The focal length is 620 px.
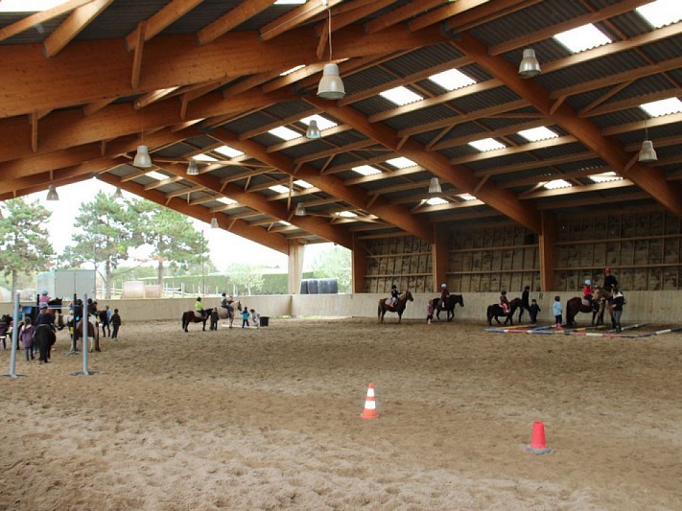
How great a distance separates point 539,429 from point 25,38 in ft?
31.2

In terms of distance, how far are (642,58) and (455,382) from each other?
8.75 m

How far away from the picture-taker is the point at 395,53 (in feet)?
47.1

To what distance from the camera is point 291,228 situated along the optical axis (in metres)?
34.0

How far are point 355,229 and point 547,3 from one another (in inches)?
821

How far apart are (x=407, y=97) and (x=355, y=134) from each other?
356 cm

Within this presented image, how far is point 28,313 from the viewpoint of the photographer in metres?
14.1

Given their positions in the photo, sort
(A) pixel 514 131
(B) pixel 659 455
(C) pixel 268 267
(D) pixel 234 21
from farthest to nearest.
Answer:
(C) pixel 268 267 → (A) pixel 514 131 → (D) pixel 234 21 → (B) pixel 659 455

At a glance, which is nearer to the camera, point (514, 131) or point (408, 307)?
point (514, 131)

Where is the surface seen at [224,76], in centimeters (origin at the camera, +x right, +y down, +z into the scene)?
(-228, -352, 1220)

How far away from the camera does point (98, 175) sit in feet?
88.2

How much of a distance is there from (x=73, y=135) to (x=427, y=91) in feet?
29.4

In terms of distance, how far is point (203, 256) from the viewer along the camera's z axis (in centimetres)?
3925

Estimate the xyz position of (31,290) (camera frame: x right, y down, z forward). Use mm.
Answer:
(-14836, 1653, 29578)

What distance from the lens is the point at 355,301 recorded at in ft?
102

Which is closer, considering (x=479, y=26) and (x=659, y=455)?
(x=659, y=455)

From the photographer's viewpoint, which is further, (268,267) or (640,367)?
(268,267)

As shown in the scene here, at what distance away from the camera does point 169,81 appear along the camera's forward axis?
460 inches

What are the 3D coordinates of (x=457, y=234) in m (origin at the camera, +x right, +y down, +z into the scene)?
(5.40, -0.98, 29.16)

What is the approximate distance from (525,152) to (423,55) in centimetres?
713

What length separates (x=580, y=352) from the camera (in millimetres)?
13264

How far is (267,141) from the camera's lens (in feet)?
72.2

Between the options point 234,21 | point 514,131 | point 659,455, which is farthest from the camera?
point 514,131
